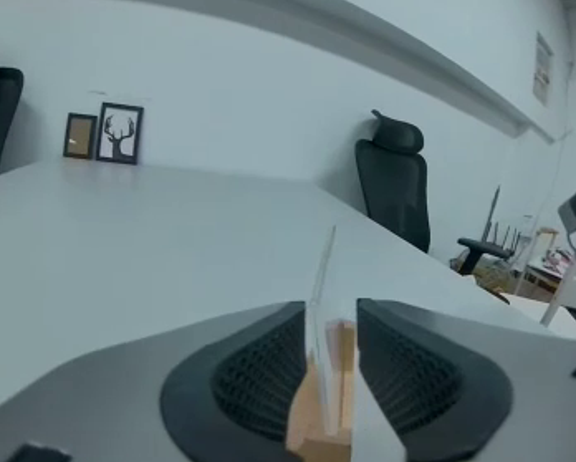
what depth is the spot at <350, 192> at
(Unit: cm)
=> 107 centimeters
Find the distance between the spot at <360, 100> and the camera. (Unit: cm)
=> 92 centimeters
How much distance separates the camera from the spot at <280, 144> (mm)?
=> 914 millimeters
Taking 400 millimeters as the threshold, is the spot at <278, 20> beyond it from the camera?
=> yes
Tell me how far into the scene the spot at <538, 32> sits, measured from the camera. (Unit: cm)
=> 88 centimeters
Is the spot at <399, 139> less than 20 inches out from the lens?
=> no
